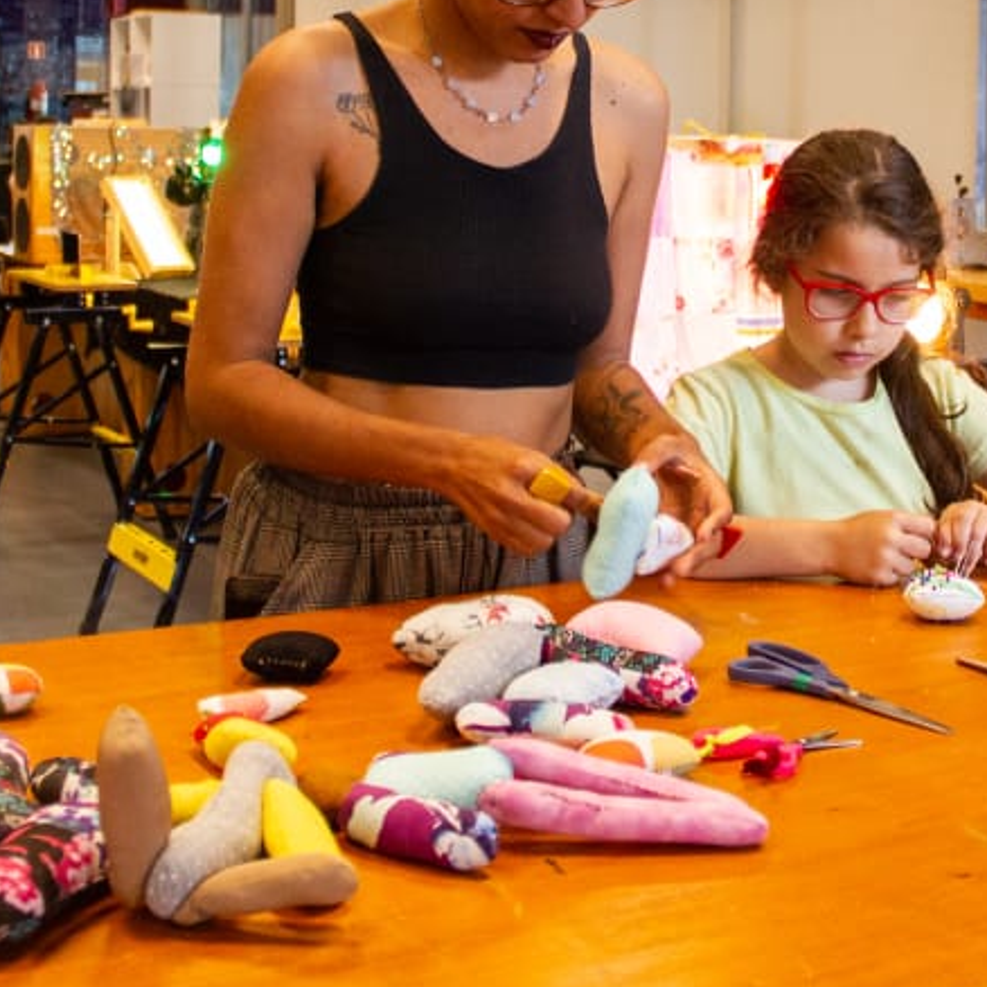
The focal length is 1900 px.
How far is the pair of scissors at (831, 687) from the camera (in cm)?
149.0
